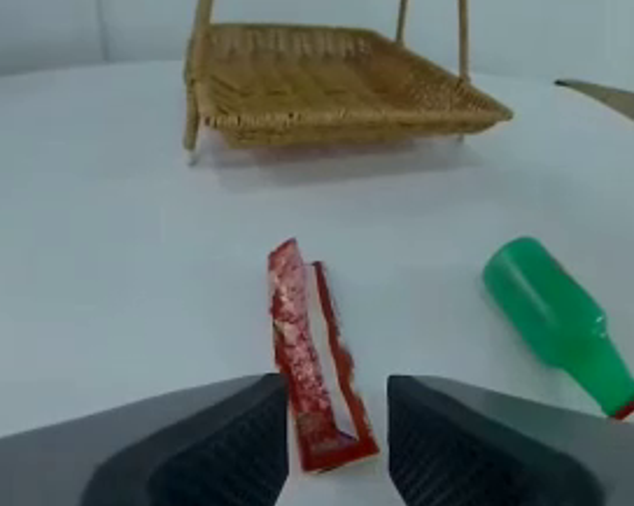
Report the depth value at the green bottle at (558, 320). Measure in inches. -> Approximately 5.1in.
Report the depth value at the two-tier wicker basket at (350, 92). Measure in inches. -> Approximately 12.2in.
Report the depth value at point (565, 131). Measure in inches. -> Approximately 14.4in.
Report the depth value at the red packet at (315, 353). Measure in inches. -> Approximately 5.1in.
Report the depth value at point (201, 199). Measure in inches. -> Approximately 8.4in.
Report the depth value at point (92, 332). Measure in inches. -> Approximately 5.6in.
